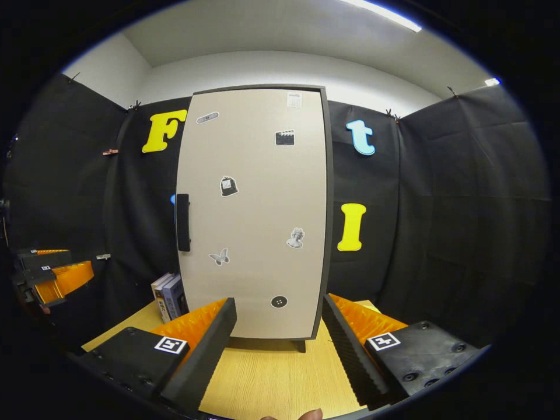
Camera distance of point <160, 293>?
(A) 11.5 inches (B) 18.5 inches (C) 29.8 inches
(B)

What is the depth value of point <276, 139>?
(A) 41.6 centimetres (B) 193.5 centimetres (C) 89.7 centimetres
(A)

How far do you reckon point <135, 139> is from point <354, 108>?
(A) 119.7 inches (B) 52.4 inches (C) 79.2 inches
(B)

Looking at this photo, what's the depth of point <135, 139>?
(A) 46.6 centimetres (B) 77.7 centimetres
(B)

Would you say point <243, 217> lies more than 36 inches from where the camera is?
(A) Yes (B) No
(B)

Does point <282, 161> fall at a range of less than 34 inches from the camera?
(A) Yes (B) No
(A)

